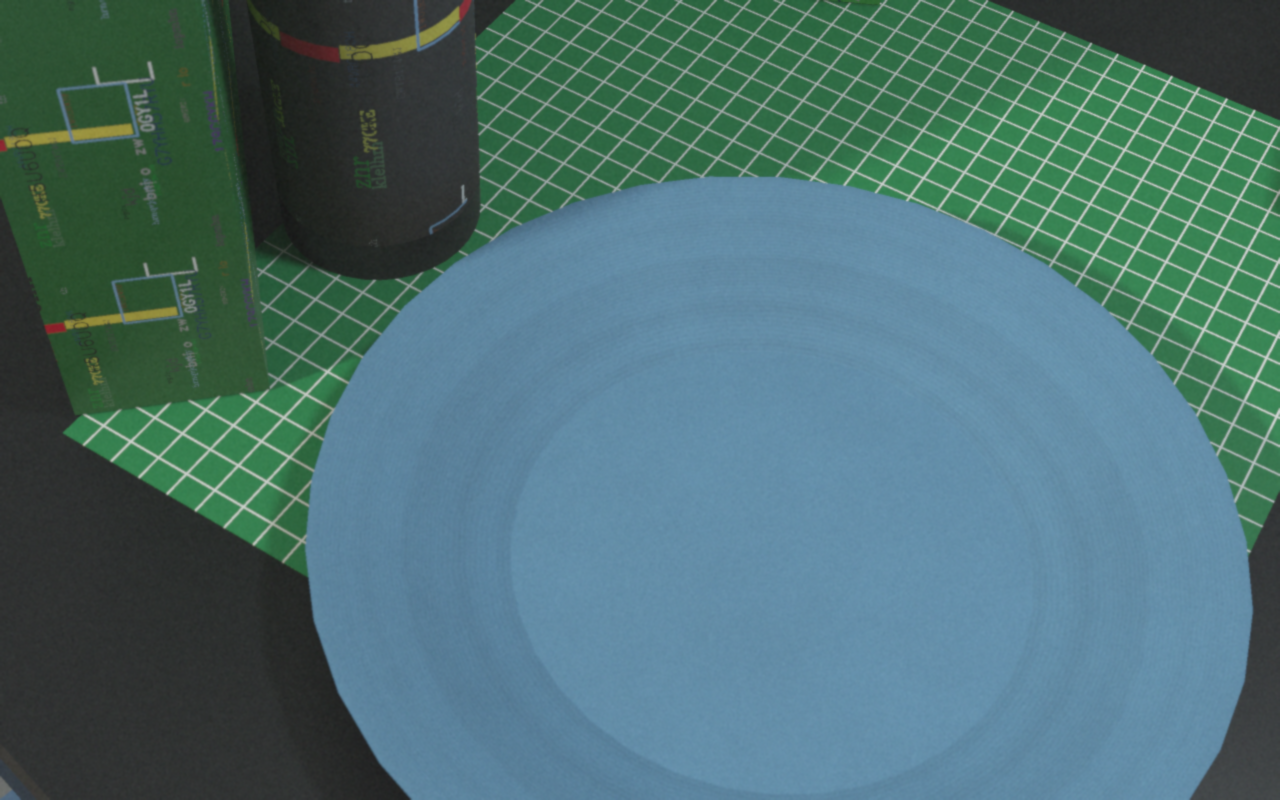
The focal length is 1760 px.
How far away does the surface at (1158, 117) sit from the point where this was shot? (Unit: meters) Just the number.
0.584
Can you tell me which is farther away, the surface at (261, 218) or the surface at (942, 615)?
surface at (261, 218)
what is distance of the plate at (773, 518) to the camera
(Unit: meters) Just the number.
0.473
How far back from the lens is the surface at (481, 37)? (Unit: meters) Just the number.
0.592
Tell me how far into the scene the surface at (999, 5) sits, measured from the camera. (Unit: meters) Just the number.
0.616
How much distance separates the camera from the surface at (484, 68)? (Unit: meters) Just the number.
0.583
